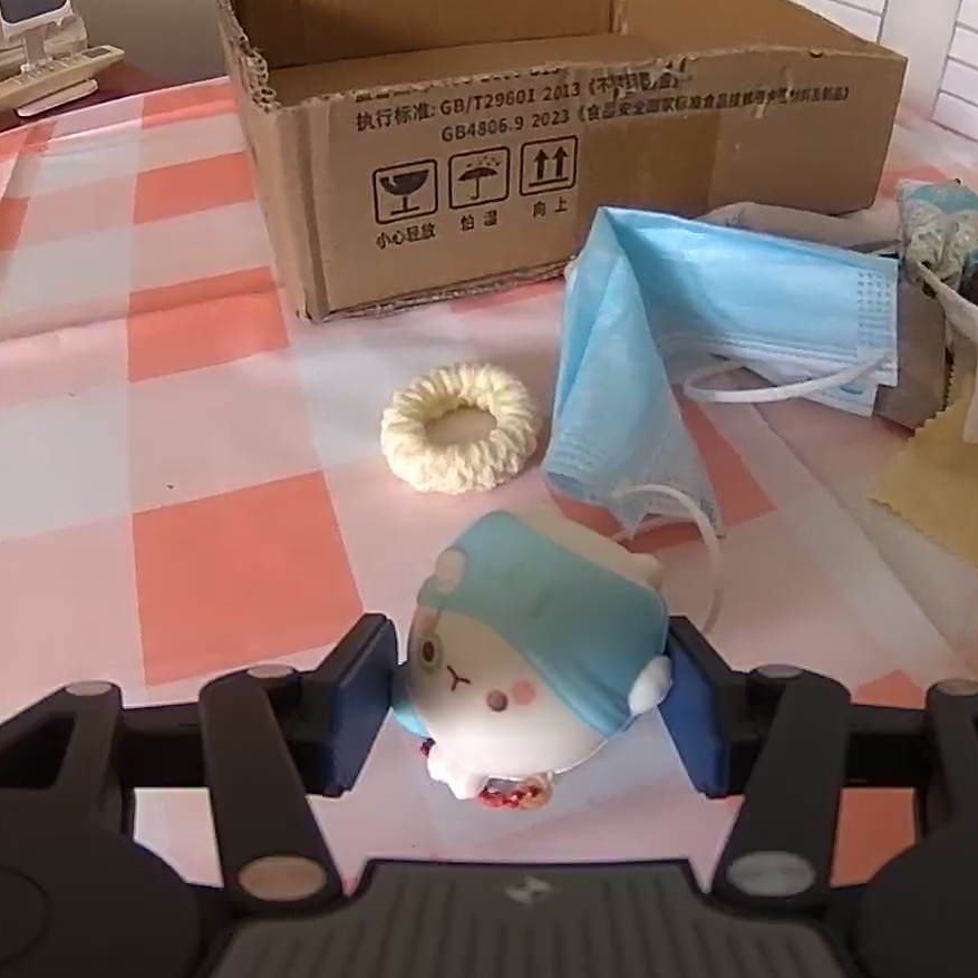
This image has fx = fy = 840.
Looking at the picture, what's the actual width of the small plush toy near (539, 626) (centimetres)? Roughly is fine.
4 cm
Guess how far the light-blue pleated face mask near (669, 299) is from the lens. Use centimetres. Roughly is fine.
23 cm
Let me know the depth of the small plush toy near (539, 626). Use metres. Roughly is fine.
0.12 m
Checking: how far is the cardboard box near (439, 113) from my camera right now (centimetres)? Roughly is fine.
23 cm
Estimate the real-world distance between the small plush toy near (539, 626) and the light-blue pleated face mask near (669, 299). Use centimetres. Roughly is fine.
13 cm
